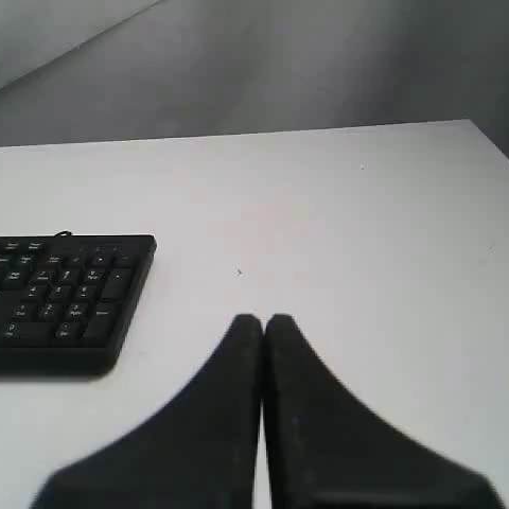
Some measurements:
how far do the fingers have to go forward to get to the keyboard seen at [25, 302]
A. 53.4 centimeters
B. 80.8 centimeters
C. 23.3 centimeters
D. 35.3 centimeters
C
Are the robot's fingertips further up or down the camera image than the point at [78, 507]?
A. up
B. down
A
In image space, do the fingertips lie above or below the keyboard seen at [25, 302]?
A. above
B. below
B
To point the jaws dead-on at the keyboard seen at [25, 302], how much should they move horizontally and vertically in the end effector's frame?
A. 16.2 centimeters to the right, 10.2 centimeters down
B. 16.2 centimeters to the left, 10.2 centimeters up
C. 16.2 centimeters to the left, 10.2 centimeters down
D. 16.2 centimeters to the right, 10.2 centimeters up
C
